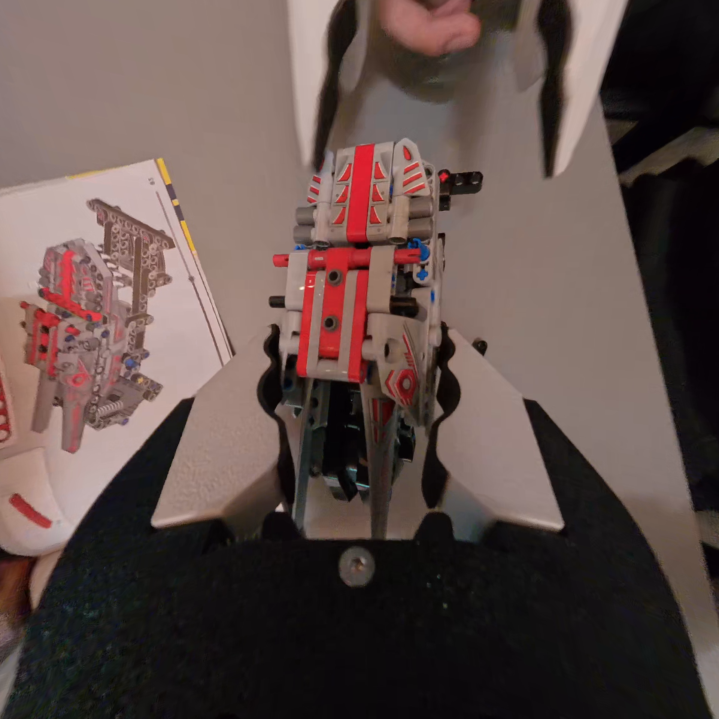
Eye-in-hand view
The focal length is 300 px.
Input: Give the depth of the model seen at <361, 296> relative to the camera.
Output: 4.1 inches.
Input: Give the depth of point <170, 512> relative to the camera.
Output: 2.4 inches.
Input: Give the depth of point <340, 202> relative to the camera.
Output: 4.6 inches.
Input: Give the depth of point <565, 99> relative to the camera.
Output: 3.7 inches.
